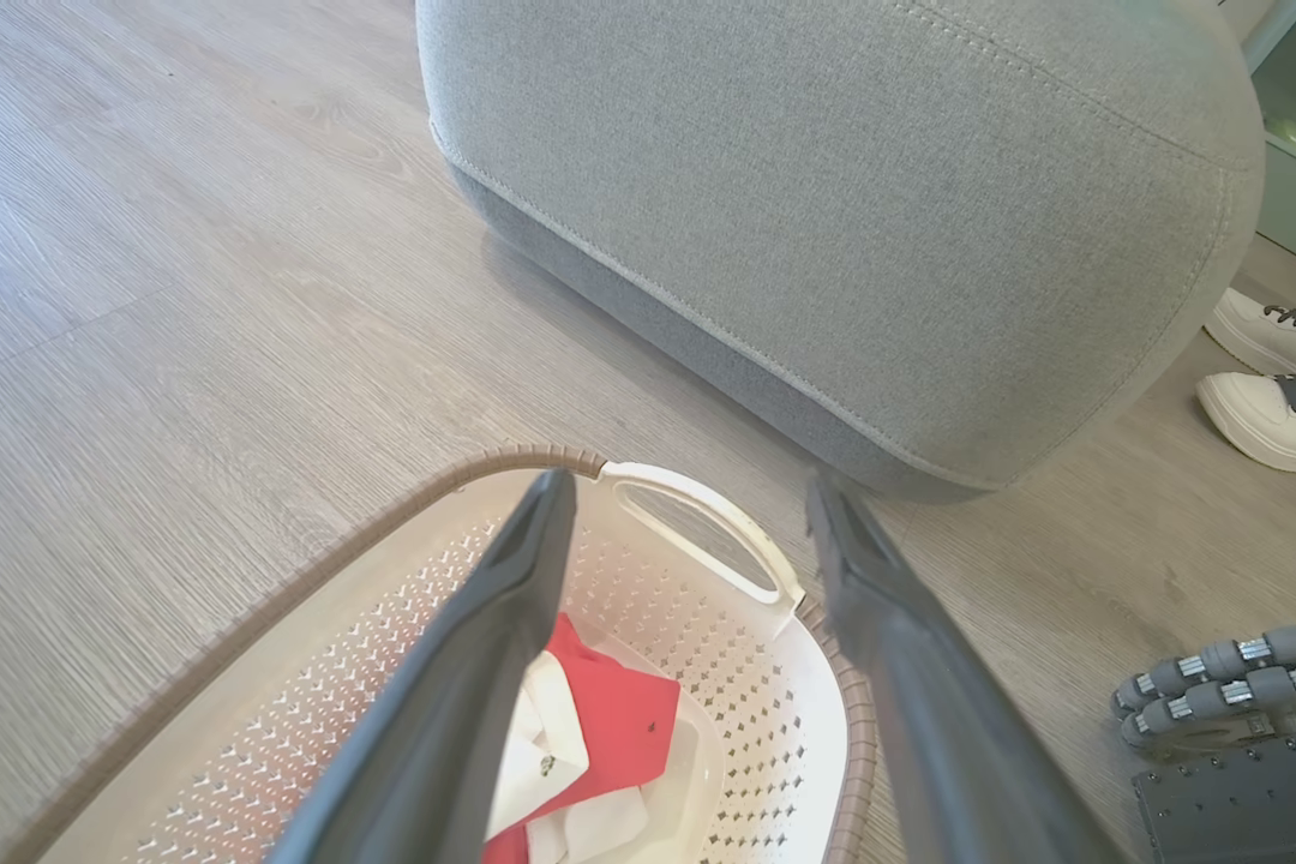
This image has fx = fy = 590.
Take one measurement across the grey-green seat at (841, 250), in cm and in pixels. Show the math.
True span ≈ 50.4 cm
Opposite edges: (519, 250), (1243, 250)
Span in pixels = 1243 - 519 = 724 px
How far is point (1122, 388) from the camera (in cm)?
33.5
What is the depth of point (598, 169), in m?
0.407
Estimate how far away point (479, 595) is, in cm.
7.6
